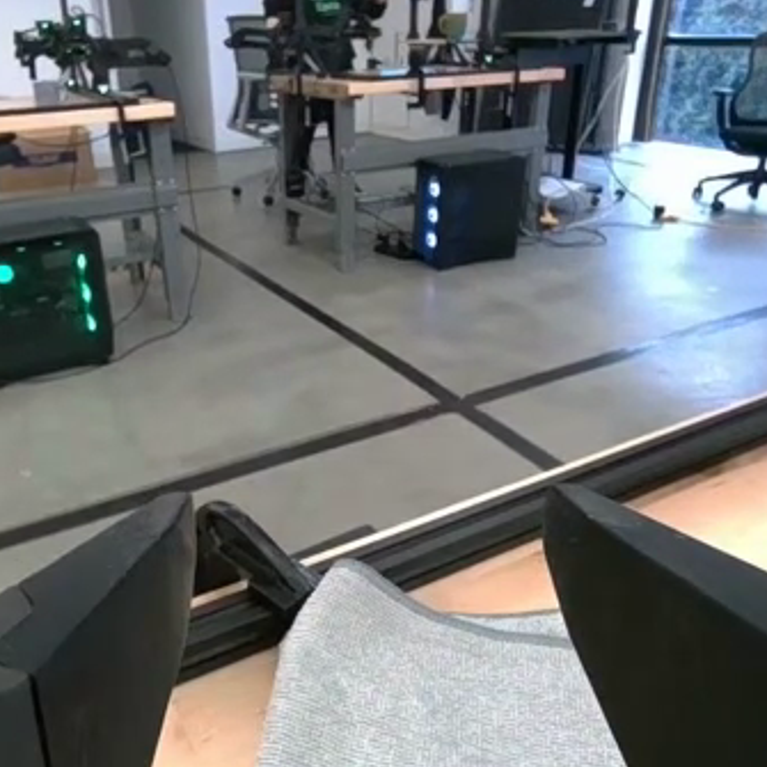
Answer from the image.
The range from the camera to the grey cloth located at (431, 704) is 0.274 m.
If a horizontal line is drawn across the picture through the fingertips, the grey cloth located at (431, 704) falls below it.
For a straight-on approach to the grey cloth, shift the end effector 0.039 m right and 0.147 m down.
